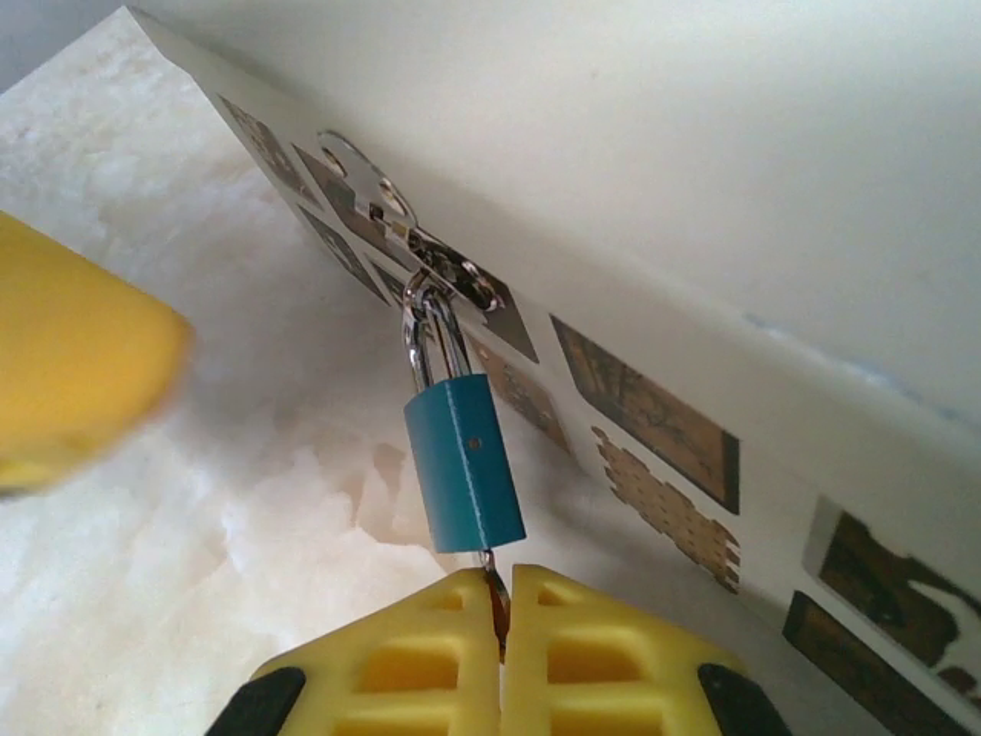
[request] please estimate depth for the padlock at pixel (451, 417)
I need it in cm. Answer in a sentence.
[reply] The z-distance from the camera to the padlock at pixel (451, 417) is 8.6 cm.
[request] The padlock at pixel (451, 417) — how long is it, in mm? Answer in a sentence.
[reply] Based on the photo, the length of the padlock at pixel (451, 417) is estimated at 43 mm.
